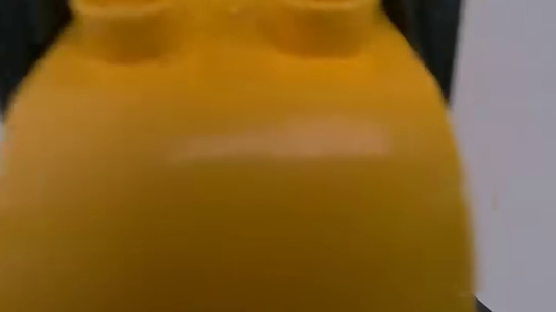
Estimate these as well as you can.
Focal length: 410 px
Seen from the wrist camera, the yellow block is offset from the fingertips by 0.2 inches to the left.
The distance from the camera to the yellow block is 1.8 inches.
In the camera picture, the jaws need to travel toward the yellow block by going up.
